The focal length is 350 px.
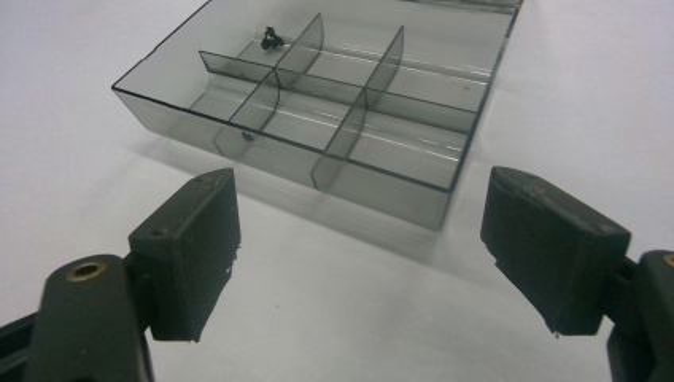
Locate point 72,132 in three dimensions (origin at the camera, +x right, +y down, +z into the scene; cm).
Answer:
(-18.2, -4.0, 23.6)

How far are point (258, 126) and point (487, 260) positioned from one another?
144 millimetres

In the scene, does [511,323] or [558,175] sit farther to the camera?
[558,175]

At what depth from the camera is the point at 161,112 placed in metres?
0.176

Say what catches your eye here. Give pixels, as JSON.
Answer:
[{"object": "clear divided box", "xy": [318, 112]}]

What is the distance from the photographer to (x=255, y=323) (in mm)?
151

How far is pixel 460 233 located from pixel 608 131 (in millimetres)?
103

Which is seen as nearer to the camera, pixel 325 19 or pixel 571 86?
pixel 571 86

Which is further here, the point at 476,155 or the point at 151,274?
the point at 476,155

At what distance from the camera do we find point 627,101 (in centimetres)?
19.1

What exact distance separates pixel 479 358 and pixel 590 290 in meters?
0.079

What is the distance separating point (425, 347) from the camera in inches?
5.41

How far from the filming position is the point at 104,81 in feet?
0.866

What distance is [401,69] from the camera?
22.4cm

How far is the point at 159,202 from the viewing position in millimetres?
193

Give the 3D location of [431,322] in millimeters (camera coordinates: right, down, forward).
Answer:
(39, 54, 142)

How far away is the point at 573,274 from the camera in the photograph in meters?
0.068

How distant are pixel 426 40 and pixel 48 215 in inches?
9.95
